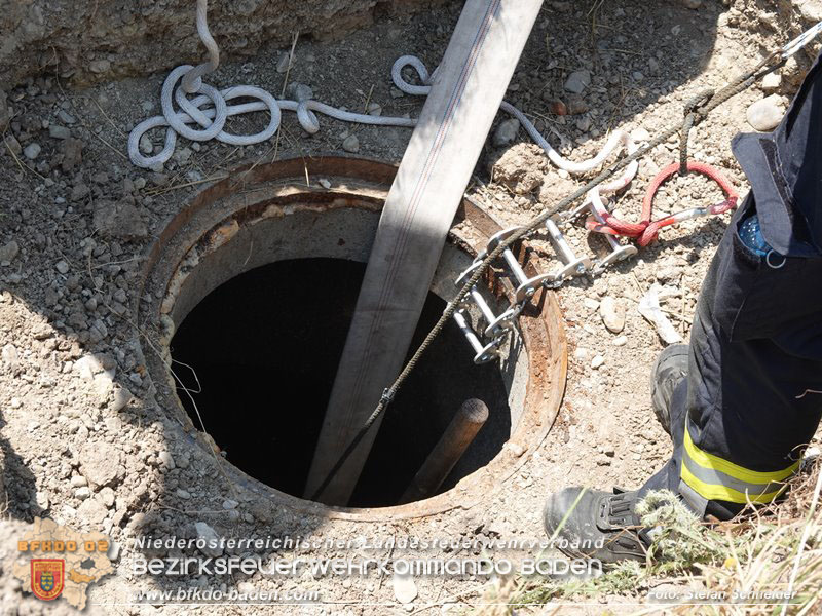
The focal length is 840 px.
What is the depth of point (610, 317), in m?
3.178
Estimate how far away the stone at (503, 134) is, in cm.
339.3
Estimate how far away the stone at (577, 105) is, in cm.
347.5
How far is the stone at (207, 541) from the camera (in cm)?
248.2
